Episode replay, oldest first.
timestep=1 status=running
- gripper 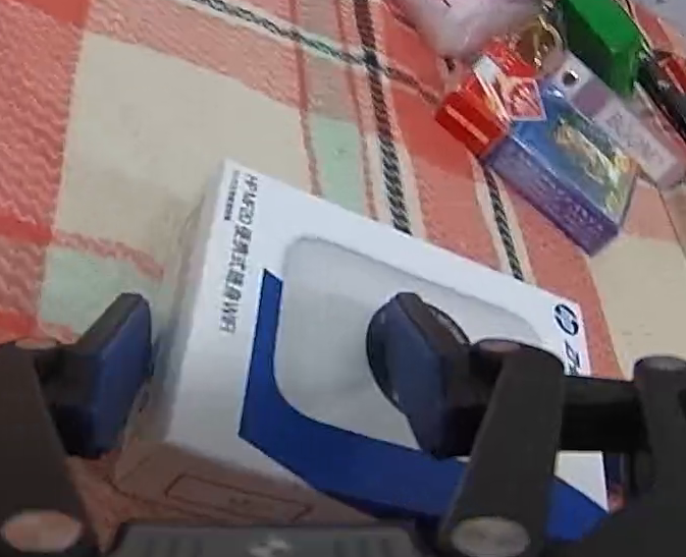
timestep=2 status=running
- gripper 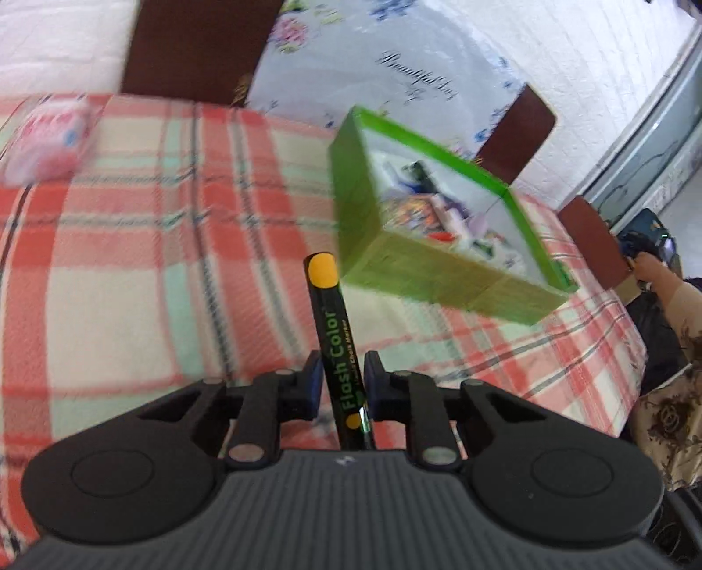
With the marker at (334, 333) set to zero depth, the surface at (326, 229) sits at 15.8 cm.
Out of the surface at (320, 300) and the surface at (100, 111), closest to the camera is the surface at (320, 300).
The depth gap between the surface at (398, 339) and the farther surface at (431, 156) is 15.3 cm.
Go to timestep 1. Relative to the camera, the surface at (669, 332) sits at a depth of 29.3 cm.
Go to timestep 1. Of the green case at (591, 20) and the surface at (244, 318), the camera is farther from the green case at (591, 20).
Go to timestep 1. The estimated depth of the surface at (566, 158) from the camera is 29.3 cm.
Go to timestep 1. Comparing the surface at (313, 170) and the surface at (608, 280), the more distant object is the surface at (608, 280).
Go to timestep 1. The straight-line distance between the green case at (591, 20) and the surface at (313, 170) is 17.1 cm.
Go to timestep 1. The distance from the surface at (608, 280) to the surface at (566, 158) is 5.1 cm.
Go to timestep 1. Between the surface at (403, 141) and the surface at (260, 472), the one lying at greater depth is the surface at (403, 141).
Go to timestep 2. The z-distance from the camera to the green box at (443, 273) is 25.9 cm.
